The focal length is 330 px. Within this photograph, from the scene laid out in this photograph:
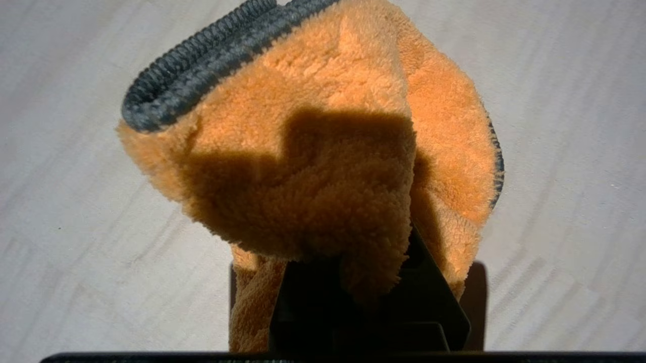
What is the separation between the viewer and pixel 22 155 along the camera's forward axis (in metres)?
0.159

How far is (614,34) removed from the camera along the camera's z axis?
5.50 inches

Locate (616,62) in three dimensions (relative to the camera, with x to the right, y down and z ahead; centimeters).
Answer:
(12.7, -5.3, 13.9)

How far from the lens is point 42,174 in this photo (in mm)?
158

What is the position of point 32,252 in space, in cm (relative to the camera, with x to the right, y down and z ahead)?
(-14.2, 3.3, 15.7)

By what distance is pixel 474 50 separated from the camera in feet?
0.472

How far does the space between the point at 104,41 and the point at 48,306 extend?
132 millimetres

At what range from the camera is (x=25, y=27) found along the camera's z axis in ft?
0.526

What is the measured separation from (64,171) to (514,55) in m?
0.217

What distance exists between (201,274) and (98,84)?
0.343ft

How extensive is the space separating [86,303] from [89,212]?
4.4 cm

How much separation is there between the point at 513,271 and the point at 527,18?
112 mm

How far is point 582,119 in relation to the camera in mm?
140

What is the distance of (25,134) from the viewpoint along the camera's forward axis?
0.159 meters

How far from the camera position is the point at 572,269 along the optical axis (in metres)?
0.138

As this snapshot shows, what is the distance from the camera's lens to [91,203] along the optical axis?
15.6cm

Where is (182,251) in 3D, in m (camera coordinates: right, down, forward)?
(-0.065, 0.032, 0.152)

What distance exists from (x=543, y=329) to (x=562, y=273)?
2.6 cm
